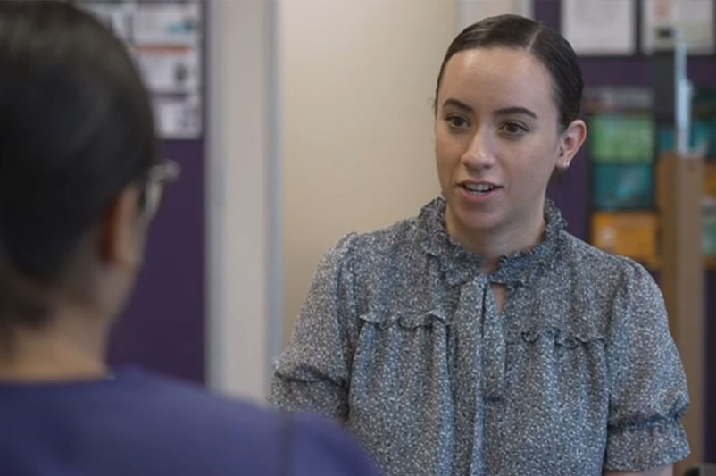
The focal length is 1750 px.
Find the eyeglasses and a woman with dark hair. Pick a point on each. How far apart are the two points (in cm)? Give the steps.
Eyeglasses: pixel (158, 185), depth ≈ 144.0 cm
Woman with dark hair: pixel (493, 297), depth ≈ 212.2 cm
Gap across the image ≈ 34.7 cm
Depth gap = 212.2 - 144.0 = 68.2 cm
Distance = √(gap across the image² + depth gap²) = √(34.7² + 68.2²) = 76.5 cm
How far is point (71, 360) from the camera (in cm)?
141.7
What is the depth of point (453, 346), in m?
2.096
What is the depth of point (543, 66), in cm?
209.8
